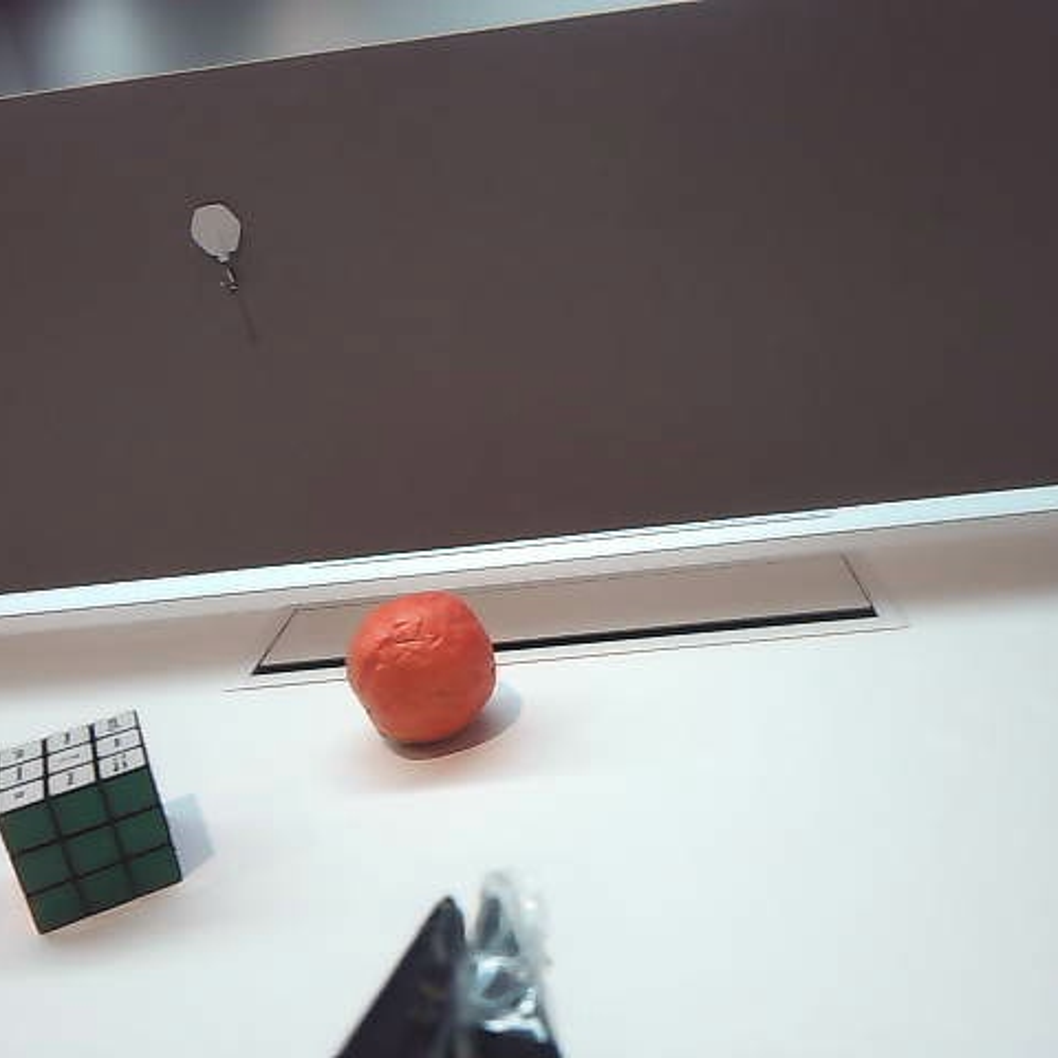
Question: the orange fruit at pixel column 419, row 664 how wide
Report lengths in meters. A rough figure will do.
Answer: 0.07 m

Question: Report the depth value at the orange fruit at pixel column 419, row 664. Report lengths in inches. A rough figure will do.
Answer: 18 in

